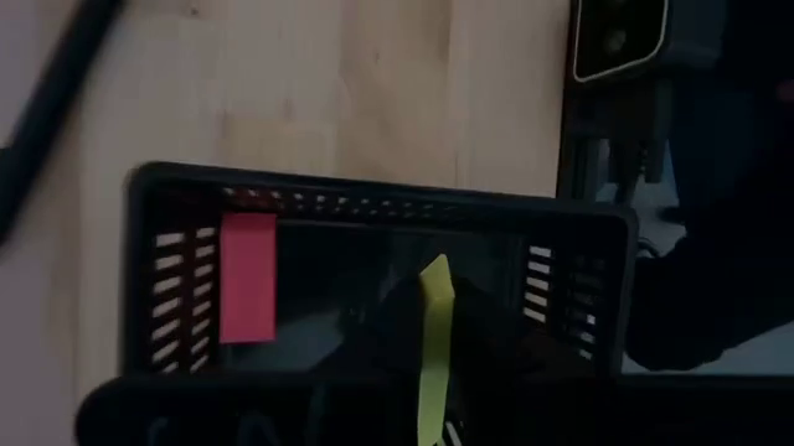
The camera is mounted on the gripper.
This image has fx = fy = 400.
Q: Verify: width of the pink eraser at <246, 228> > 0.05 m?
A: No.
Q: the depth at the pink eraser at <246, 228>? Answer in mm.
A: 146 mm from the camera.
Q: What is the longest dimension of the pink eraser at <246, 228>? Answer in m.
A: Looks like 0.047 m.
